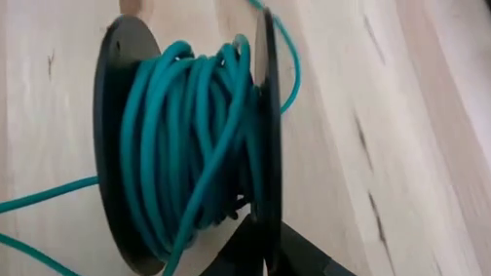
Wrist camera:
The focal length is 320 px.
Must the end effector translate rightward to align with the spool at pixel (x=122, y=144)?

no

